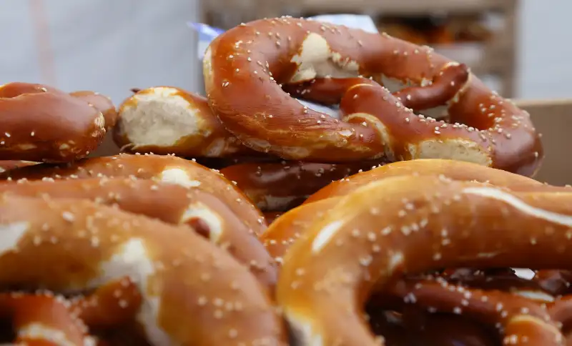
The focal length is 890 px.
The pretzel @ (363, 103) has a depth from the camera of 42 centimeters.
